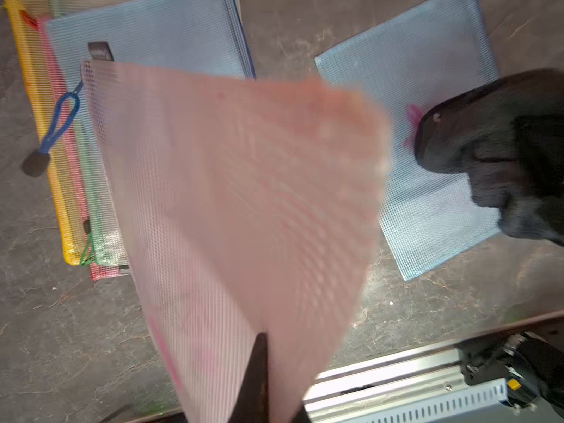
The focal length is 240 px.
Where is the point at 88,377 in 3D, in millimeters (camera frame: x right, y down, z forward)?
(-302, 242, 353)

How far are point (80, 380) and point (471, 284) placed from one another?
0.635m

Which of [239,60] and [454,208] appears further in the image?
[454,208]

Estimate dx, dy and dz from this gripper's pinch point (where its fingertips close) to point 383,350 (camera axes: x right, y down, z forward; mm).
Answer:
(170, 163, 303)

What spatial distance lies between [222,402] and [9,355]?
43.0 cm

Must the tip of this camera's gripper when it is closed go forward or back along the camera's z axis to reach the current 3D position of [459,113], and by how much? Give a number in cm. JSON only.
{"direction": "forward", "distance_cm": 16.4}

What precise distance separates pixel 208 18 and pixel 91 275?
0.374 metres

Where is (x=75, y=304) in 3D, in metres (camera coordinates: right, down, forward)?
(-0.310, 0.130, 0.339)

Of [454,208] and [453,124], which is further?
[454,208]

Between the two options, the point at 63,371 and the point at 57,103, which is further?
the point at 63,371

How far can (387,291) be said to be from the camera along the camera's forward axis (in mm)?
387

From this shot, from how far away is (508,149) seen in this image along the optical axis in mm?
229

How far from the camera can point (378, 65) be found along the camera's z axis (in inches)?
13.61

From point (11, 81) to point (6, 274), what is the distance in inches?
10.04

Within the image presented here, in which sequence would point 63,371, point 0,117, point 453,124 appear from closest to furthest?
1. point 453,124
2. point 0,117
3. point 63,371

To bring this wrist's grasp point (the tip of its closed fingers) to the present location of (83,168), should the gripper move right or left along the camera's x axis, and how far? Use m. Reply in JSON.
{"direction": "left", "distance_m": 0.276}

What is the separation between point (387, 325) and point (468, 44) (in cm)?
41.3

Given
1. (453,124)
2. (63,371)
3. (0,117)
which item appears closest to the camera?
(453,124)

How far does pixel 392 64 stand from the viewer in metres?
0.348

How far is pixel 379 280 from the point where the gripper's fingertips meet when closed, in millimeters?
332

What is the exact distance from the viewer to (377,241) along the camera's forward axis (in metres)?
0.374

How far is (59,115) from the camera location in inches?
12.11

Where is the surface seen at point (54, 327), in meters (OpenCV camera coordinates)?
(-0.343, 0.164, 0.339)

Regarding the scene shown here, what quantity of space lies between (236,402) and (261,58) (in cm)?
36.4

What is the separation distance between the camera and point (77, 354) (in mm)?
347

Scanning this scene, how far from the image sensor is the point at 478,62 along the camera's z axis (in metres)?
0.360

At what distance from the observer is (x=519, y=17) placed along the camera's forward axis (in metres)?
0.359
